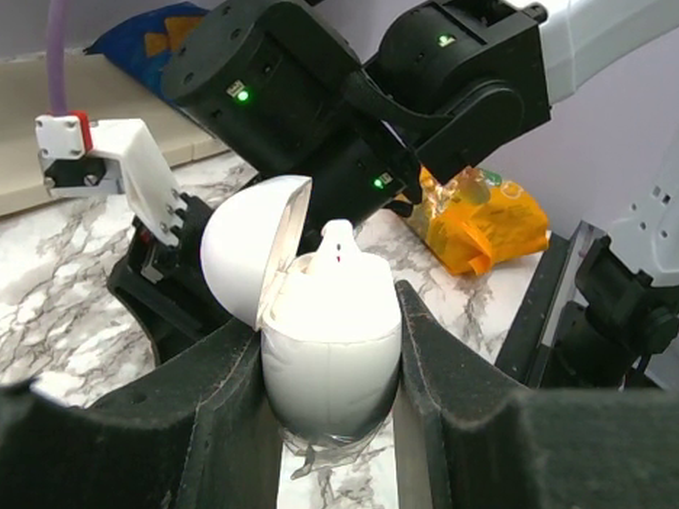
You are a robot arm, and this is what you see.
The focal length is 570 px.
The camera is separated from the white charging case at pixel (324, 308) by 10 centimeters.
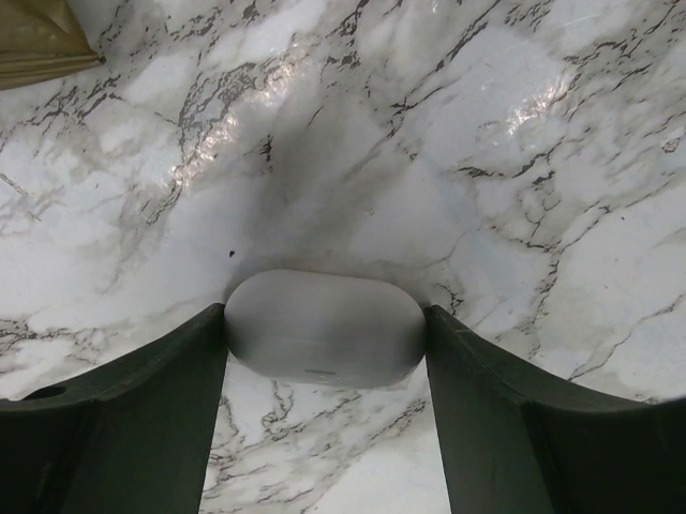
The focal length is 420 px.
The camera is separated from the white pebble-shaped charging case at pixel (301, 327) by 13 centimeters.
